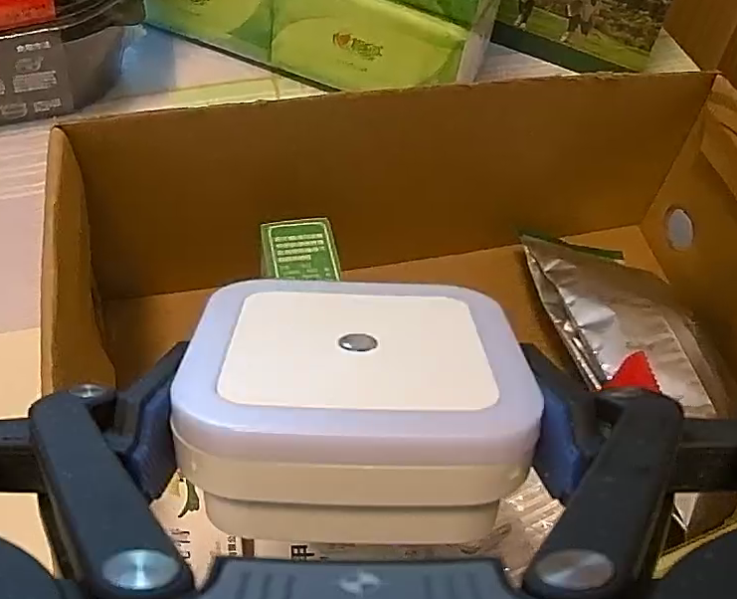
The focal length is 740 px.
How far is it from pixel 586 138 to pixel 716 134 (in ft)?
0.24

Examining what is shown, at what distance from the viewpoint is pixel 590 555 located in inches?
2.64

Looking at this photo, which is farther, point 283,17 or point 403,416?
point 283,17

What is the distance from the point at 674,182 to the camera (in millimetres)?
411

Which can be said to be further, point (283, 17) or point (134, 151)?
point (283, 17)

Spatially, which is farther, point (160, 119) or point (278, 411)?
point (160, 119)

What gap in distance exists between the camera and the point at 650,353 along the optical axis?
0.35 m

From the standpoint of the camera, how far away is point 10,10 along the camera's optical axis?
0.36m

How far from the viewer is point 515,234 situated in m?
0.43

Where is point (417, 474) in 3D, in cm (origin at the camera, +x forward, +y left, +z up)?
(11.0, -0.7, -2.6)

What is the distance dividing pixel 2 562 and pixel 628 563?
59mm

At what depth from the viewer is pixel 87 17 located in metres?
0.39

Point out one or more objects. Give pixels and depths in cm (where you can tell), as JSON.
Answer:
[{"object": "open cardboard box", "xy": [404, 162], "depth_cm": 34.9}, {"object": "small green packet", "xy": [301, 249], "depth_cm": 31.7}, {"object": "silver foil pouch", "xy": [633, 336]}]

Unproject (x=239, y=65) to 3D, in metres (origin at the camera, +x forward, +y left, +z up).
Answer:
(0.506, 0.093, 0.166)

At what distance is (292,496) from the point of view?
0.370ft

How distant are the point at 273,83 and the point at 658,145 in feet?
0.87

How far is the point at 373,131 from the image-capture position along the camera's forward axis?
1.071 ft

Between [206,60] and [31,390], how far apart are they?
276 mm
